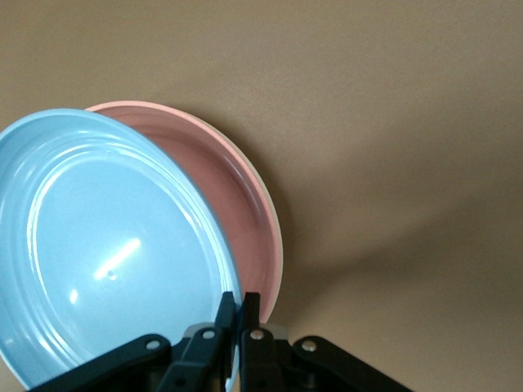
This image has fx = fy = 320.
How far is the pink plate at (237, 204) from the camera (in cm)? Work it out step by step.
Actual size: about 15.0 cm
Edges: (140, 101), (282, 273)
Apparent size = sqrt((282 - 140)^2 + (273 - 101)^2) = 223 px
Distance = focal length * actual size / apparent size = 320 * 15.0 / 223 = 21.5 cm
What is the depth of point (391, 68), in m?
0.20
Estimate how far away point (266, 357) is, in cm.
10.4
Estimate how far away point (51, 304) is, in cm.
20.5
